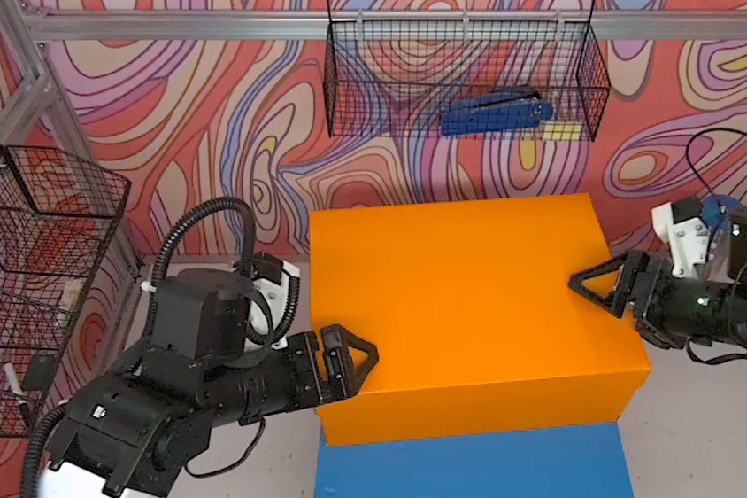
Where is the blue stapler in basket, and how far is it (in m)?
(531, 110), 0.879 m
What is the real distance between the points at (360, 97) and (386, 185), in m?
0.172
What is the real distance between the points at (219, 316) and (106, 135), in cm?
74.0
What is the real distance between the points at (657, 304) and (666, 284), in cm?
2.4
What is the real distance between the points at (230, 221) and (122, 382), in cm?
79.3
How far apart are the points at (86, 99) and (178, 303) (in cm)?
72.5
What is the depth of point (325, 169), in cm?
112.8
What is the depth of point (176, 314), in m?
0.462
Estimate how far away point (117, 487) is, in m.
0.410
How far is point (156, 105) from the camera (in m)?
1.024
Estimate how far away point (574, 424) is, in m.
0.730
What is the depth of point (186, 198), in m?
1.162
